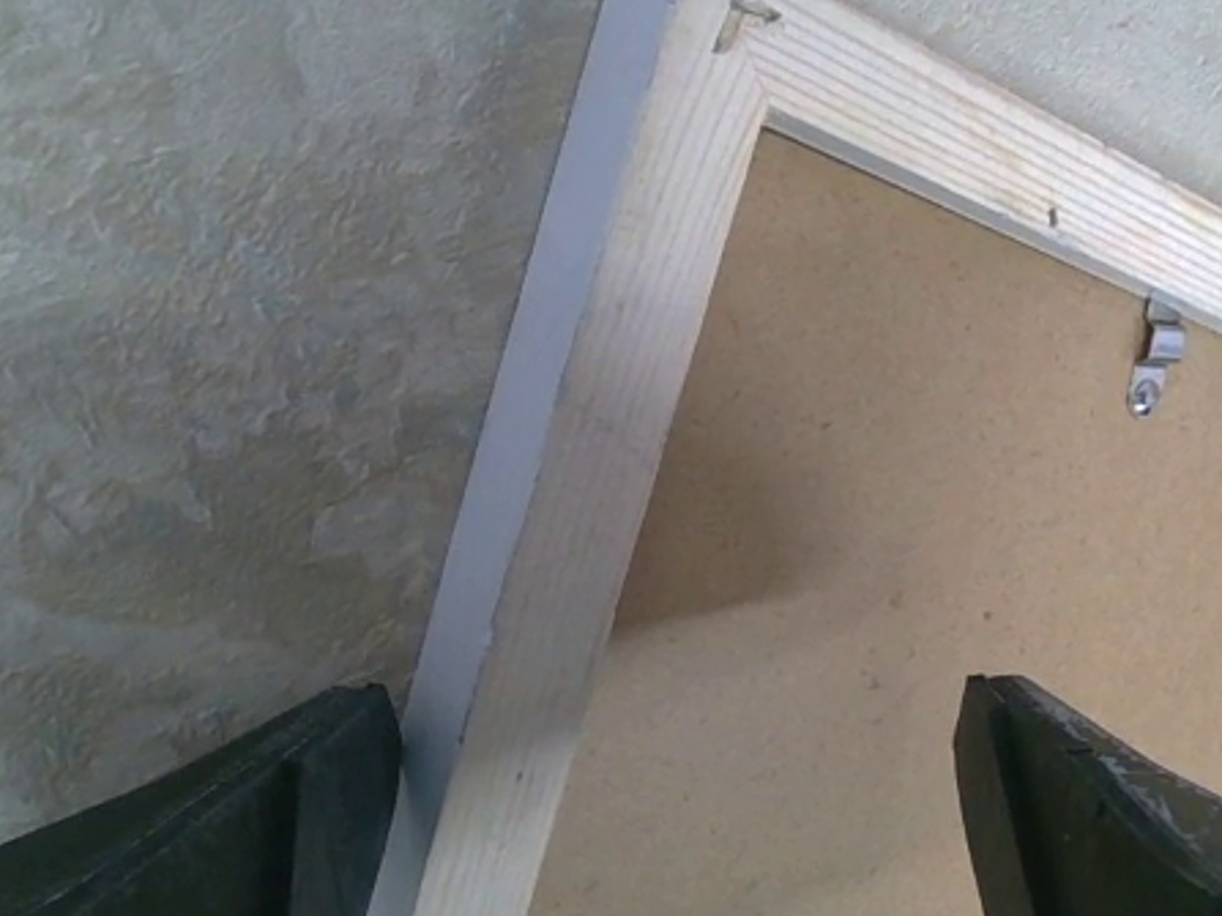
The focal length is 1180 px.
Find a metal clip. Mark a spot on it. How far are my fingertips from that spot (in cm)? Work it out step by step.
Where the fingertips would meet: pixel (677, 705), depth ≈ 14.8 cm
Metal clip: pixel (1168, 337), depth ≈ 19.4 cm
Ahead = object depth - fingertip depth = 19.4 - 14.8 = 4.6 cm
Right of the fingertips ≈ 7.9 cm
Down from the fingertips ≈ -5.3 cm
Straight-line distance = √(ahead² + right² + down²) = √(4.6² + 7.9² + (-5.3)²) = 10.6 cm
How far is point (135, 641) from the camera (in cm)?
13.5
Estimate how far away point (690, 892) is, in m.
0.175
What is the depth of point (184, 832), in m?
0.093
